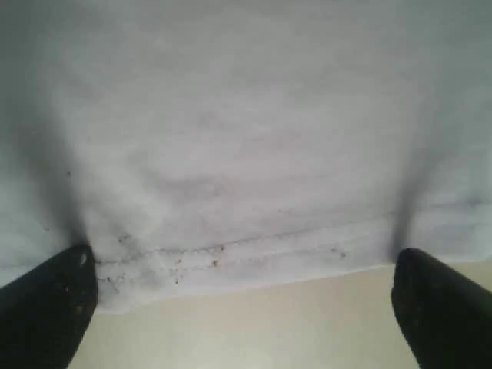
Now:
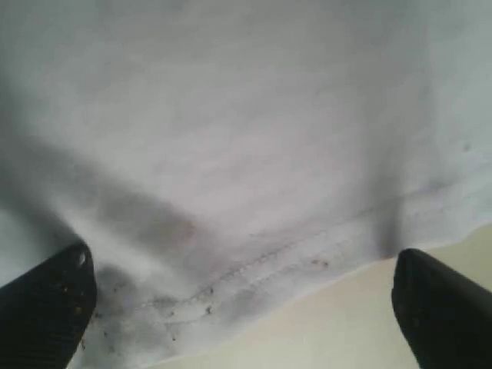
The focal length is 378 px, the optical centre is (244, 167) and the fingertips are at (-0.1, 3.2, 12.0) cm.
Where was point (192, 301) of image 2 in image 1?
[202, 252]
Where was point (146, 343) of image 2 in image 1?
[150, 284]
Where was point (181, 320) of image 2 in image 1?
[187, 266]
